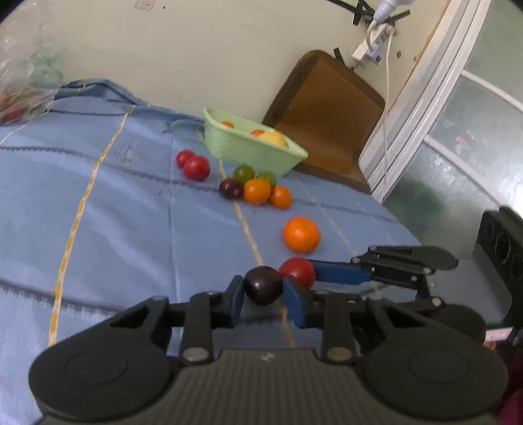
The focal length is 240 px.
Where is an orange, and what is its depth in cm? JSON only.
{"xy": [300, 233], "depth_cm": 23.3}
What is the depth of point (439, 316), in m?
0.125
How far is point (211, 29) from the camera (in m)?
0.341
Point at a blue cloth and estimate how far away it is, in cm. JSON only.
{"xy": [155, 232], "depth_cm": 17.6}
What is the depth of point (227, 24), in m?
0.343
